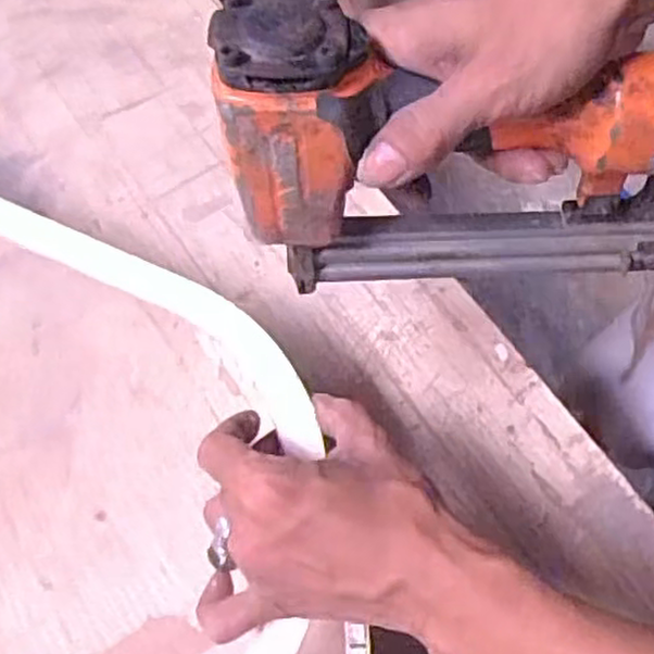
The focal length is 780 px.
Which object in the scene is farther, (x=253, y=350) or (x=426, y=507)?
(x=253, y=350)

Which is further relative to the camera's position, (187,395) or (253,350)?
(187,395)

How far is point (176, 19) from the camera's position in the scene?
0.677 metres

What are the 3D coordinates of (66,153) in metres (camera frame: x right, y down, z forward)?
(-0.199, -0.136, 0.633)

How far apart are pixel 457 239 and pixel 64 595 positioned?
1.041 feet

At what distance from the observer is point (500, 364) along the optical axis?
0.539m

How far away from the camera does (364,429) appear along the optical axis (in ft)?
1.302

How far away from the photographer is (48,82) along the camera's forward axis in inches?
26.03

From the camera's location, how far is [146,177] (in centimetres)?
61.9

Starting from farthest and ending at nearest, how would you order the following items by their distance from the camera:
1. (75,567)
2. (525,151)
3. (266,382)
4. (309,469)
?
1. (75,567)
2. (266,382)
3. (309,469)
4. (525,151)

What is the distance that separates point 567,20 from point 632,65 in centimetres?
5.3

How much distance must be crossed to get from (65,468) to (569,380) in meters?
0.528

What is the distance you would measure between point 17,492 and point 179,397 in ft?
0.365

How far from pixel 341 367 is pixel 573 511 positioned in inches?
7.13

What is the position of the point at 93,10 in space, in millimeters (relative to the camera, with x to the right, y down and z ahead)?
(-197, -273, 686)

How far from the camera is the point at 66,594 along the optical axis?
0.504 metres

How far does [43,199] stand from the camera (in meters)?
0.613

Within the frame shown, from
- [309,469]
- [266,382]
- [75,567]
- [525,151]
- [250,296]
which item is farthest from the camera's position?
[250,296]

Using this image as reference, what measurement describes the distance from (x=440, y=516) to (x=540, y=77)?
7.78 inches

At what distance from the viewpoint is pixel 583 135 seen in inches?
12.67

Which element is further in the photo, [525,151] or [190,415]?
[190,415]

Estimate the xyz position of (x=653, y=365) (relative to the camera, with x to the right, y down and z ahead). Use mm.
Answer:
(304, 36, 695)

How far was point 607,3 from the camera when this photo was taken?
0.268 meters
